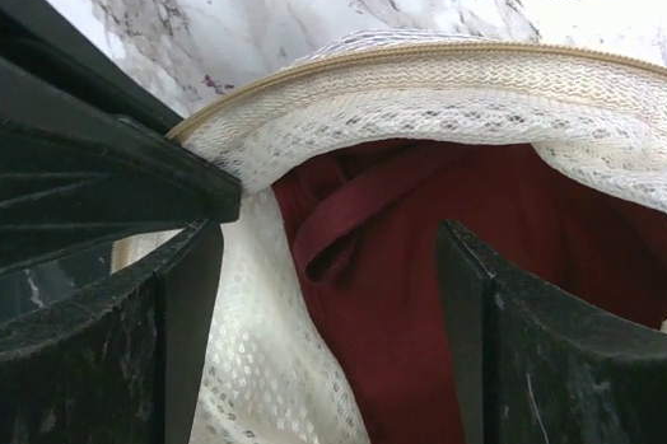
### In a selfie-style mirrored version of this photo, is the laundry bag at (621,116) on the right side?
no

### After spinning the image half a turn, is the dark red garment at (591,241) on the right-hand side?
no

